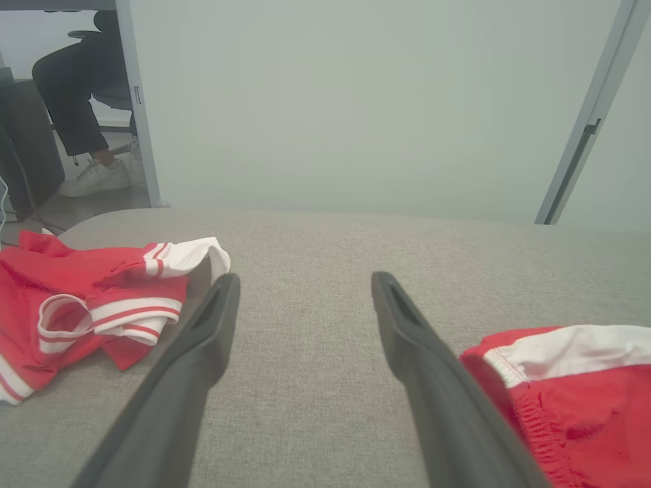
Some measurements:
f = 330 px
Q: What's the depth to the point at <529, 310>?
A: Approximately 32.8 centimetres.
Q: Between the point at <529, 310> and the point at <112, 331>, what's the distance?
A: Approximately 35.9 centimetres.
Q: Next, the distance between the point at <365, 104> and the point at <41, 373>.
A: Approximately 72.0 centimetres.
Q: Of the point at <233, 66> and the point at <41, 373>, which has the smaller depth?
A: The point at <41, 373>.
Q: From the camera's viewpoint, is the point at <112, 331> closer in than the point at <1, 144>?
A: Yes.
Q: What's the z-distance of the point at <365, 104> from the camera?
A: Approximately 74.5 centimetres.
